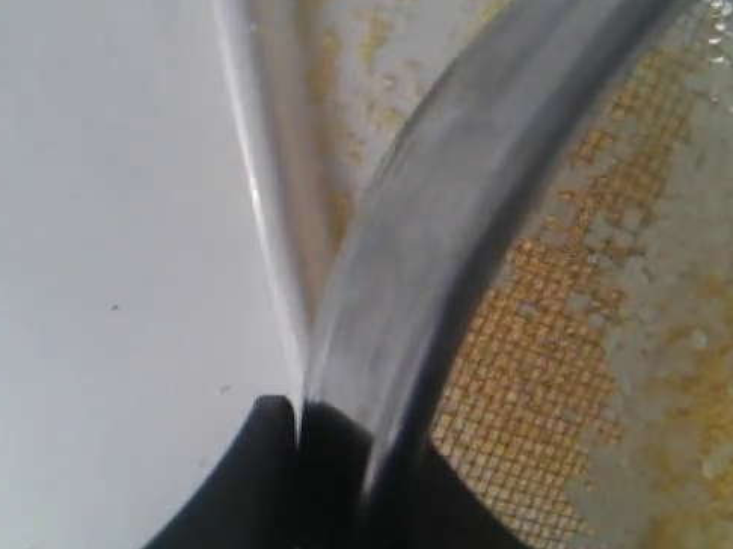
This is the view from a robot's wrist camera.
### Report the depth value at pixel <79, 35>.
~15.9 centimetres

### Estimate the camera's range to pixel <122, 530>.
~19.3 centimetres

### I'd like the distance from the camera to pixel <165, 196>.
~17.6 centimetres

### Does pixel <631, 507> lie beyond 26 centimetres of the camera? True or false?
false

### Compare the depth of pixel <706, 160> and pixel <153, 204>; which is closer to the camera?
pixel <706, 160>

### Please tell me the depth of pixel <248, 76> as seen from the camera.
~17.4 centimetres

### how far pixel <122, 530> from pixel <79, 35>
~12.3 centimetres

